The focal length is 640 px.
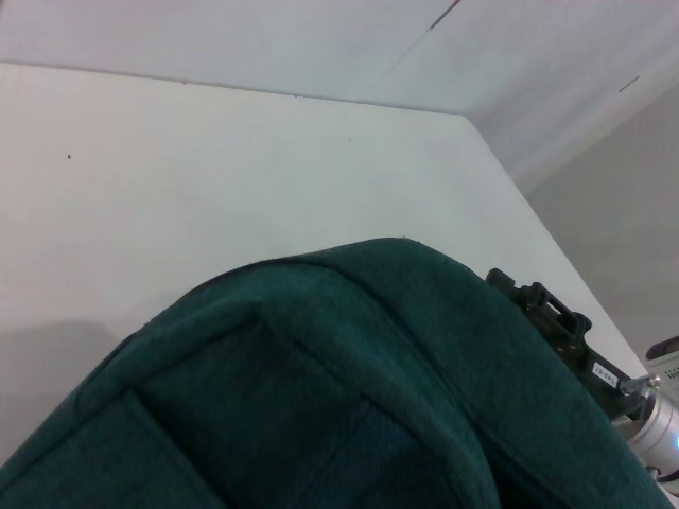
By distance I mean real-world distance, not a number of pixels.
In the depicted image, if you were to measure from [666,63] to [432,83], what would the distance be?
0.727 metres

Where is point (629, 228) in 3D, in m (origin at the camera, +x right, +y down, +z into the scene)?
(0.718, -0.071, 1.578)

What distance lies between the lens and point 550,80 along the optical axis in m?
0.930

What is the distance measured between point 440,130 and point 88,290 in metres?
0.542

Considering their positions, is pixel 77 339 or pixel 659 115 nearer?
pixel 77 339

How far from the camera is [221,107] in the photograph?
502 mm

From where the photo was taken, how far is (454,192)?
71.6 centimetres

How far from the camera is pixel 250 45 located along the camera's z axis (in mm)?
483

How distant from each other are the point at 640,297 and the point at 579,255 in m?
0.172

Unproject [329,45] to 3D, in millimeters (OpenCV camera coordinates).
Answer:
(-3, -177, 538)

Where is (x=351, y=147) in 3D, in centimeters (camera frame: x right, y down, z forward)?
(1.8, -10.4, 61.2)

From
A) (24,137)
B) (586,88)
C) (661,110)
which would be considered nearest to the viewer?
(24,137)

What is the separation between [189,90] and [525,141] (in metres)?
0.844

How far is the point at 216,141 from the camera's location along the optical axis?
1.564ft

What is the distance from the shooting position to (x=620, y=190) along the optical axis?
1.574m

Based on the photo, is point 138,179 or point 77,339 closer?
point 77,339

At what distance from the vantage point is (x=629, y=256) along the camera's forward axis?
5.218ft

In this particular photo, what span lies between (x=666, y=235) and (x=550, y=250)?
2.940 ft

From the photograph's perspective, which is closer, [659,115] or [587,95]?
[587,95]

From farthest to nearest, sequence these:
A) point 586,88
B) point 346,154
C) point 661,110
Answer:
point 661,110 → point 586,88 → point 346,154

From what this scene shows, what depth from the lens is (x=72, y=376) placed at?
0.303 metres

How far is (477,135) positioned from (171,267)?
1.932ft

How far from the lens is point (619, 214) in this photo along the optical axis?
1.586 m
